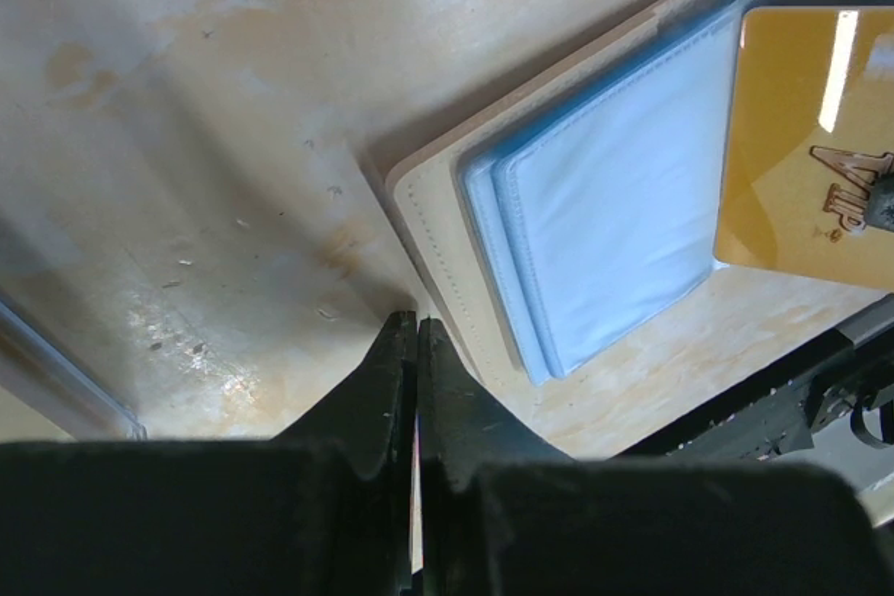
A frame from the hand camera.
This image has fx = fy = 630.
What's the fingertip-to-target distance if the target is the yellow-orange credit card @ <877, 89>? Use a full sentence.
The separation between the fingertips and the yellow-orange credit card measures 10.8 centimetres.

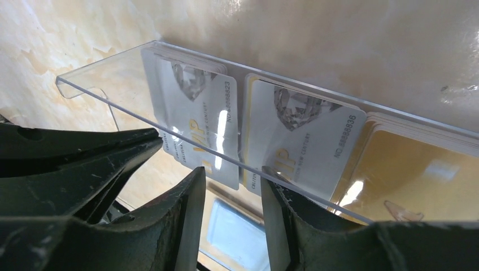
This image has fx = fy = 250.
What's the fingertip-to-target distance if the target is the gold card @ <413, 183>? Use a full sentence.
The separation between the fingertips and the gold card @ <413, 183> measures 9.0 centimetres.

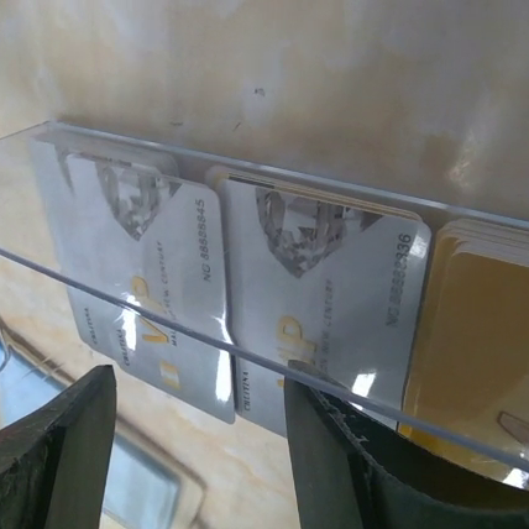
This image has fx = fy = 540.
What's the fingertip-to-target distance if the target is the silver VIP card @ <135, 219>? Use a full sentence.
The separation between the fingertips and the silver VIP card @ <135, 219> measures 4.8 centimetres.

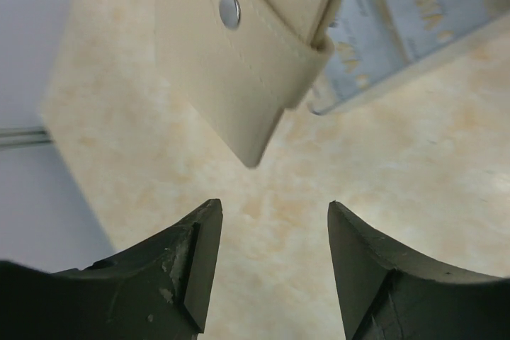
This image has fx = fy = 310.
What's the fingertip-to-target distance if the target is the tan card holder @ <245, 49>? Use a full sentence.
The separation between the fingertips and the tan card holder measures 7.9 centimetres.

